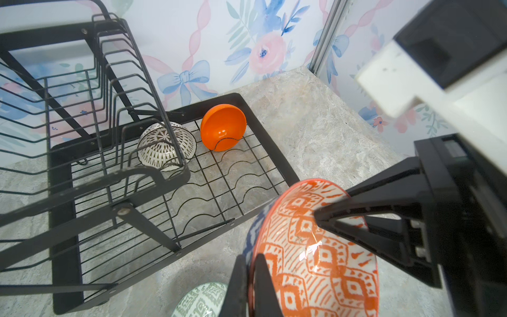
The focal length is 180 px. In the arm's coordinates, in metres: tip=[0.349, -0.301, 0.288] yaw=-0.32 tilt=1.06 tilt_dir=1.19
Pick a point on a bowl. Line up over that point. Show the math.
Bowl: at (315, 247)
Going straight down, the gripper lands at: (234, 279)
Gap right in the image ≈ 0.061 m
Gap up in the image ≈ 0.016 m
Image right, in the arm's axes = (cos(yaw), sin(yaw)) = (cos(-0.32), sin(-0.32)) = (0.949, -0.315)
Image up, in the arm's axes = (-sin(yaw), cos(yaw)) = (0.315, 0.949)
Move = gap right · image right + gap up · image up = 0.061 · (0.949, -0.315) + 0.016 · (0.315, 0.949) = (0.063, -0.004) m
Goal = tip + move = (0.349, -0.301) + (0.063, -0.004) = (0.412, -0.305) m
Distance to move = √(0.063² + (-0.004)²) = 0.063 m
Lined up already (within 0.02 m)? 0.063 ≥ 0.02, so no
